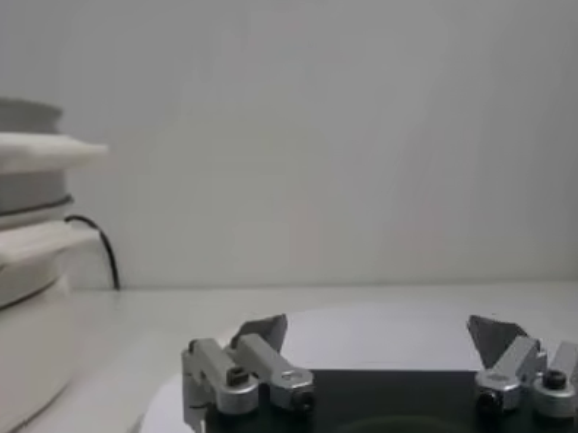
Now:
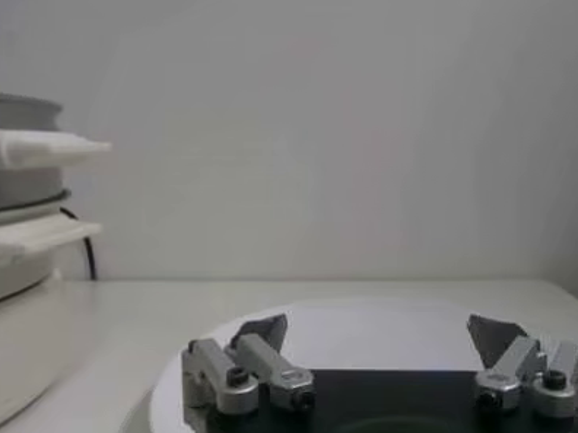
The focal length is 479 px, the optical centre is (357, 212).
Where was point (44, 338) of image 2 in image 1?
[43, 350]
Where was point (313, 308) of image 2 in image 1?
[322, 312]
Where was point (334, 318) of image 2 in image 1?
[351, 325]
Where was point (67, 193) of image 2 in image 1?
[70, 198]
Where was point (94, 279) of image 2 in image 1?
[115, 288]
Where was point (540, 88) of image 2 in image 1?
[573, 73]
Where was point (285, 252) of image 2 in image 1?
[306, 257]
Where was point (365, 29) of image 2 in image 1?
[381, 20]
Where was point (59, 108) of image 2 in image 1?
[58, 111]
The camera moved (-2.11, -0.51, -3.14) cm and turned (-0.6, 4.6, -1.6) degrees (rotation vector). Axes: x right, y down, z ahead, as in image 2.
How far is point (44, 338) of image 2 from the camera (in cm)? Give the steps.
Match in image 1: (43, 350)
Lens distortion: small
Without the rotation = (43, 350) rotated by (0.6, -4.6, 1.6) degrees = (-18, 343)
Disparity in x = -18 − 44 = -62 px
Pixels from centre = -18 − 357 = -375 px
Depth = (focal length × move right − pixels from centre × move ahead) / disparity = (479 × (-2.11) − (-375) × (-3.14)) / (-62) = (-1010.69 − 1177.5) / (-62) = -2188.19 / (-62) = 35.3 cm
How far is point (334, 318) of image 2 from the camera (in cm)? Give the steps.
Match in image 1: (351, 325)
Lens distortion: small
Without the rotation = (351, 325) rotated by (0.6, -4.6, 1.6) degrees = (309, 319)
Disparity in x = 309 − 334 = -25 px
Pixels from centre = 309 − 357 = -48 px
Depth = (focal length × move right − pixels from centre × move ahead) / disparity = (479 × (-2.11) − (-48) × (-3.14)) / (-25) = (-1010.69 − 150.72) / (-25) = -1161.41 / (-25) = 46.5 cm
